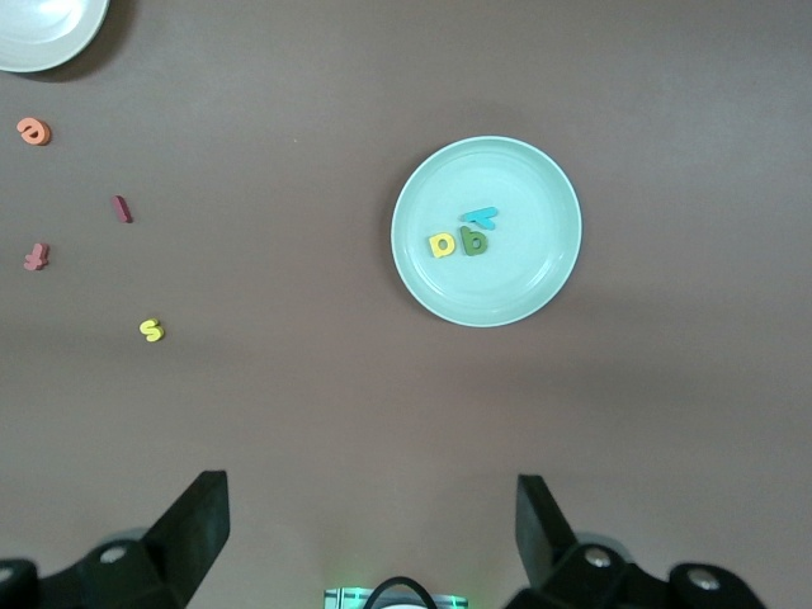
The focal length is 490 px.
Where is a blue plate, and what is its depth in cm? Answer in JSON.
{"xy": [484, 269], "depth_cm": 54.4}
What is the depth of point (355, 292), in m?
0.554
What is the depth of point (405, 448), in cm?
60.8
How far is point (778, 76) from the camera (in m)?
0.493
